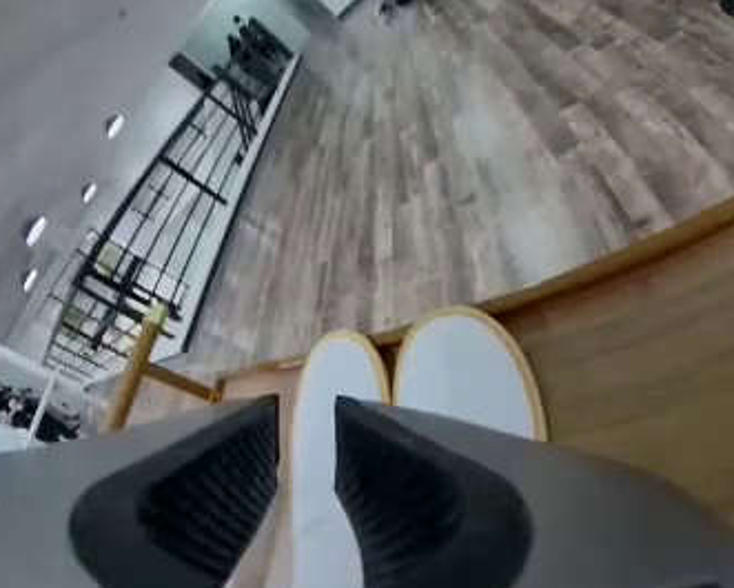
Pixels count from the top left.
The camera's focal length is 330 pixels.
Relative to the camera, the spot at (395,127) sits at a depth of 180 cm.
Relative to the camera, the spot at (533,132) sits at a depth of 112 cm.
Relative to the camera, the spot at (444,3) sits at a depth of 211 cm.
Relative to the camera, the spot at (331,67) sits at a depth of 335 cm.
